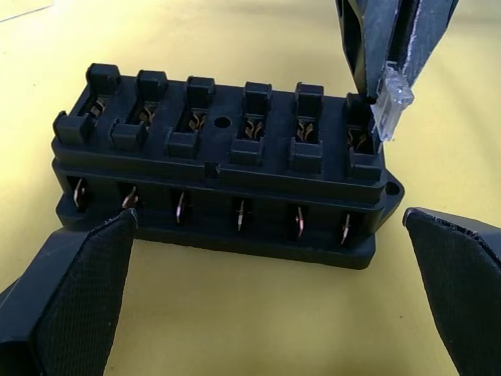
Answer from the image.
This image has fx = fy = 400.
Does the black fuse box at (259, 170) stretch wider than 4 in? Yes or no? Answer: No.
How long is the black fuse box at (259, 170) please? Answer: 10.3 cm.
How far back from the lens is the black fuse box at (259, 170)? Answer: 10.3 cm.
